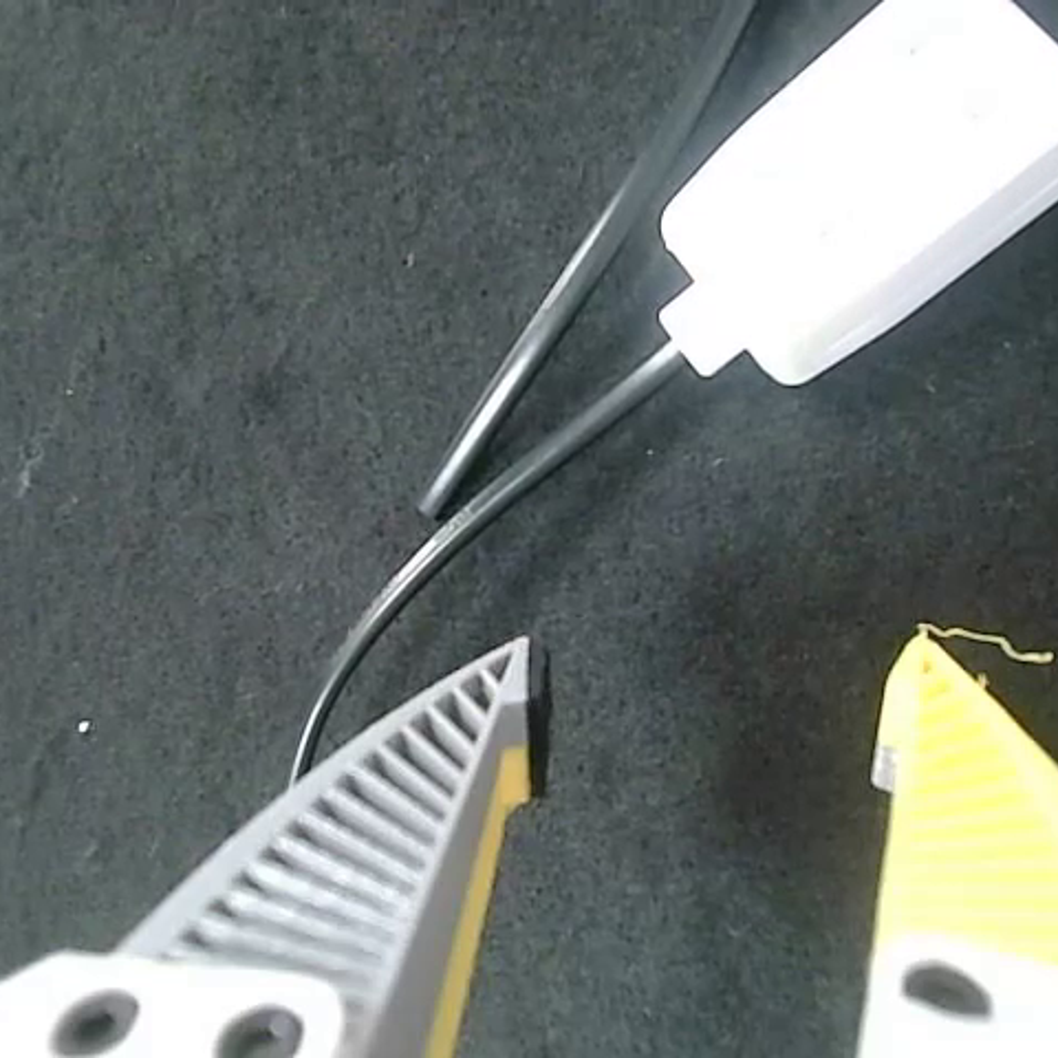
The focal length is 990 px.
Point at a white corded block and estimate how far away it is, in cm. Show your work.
Pixel: (942, 126)
Edges: (787, 86), (942, 287)
Apparent size = √((942 - 787)² + (287 - 86)²) = 254 px
Real size ≈ 3.3 cm
Depth = focal length · real size / apparent size = 990 · 3.3 / 254 = 12.9 cm
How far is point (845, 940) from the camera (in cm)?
13.1
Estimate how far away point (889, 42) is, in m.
0.123
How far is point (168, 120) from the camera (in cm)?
19.7
